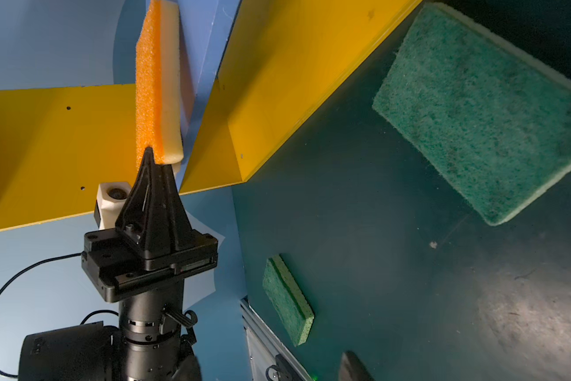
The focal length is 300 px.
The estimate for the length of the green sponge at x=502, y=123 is 11.4 cm.
